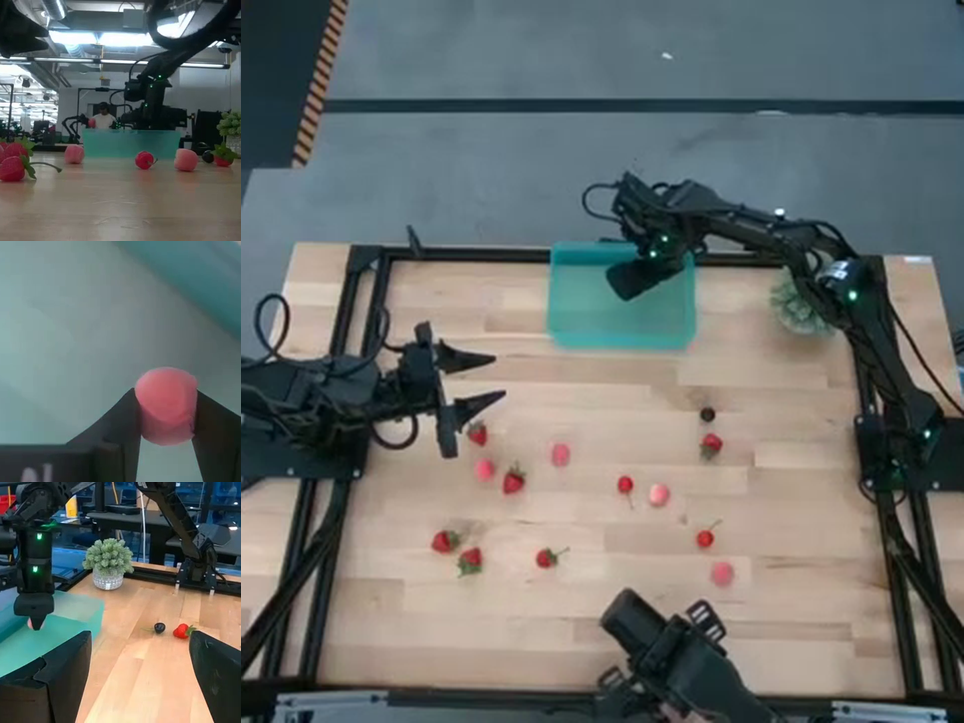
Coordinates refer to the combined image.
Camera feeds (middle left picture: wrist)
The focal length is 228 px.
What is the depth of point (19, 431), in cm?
13.6
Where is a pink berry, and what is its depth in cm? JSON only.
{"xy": [166, 405], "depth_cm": 8.9}
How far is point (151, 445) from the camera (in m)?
0.130
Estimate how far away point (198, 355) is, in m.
0.116
